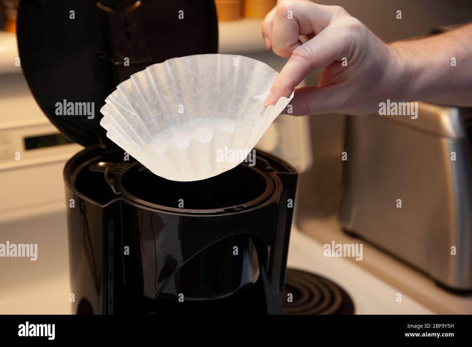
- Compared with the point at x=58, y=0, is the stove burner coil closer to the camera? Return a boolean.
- false
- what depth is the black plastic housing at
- Around 0.652 m.
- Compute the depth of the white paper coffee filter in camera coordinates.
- Depth: 0.737 m.
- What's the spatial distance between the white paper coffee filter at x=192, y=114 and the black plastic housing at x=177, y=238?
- ~0.136 m
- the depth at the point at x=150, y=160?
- About 0.661 m.
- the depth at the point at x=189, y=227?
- Looks like 0.649 m.
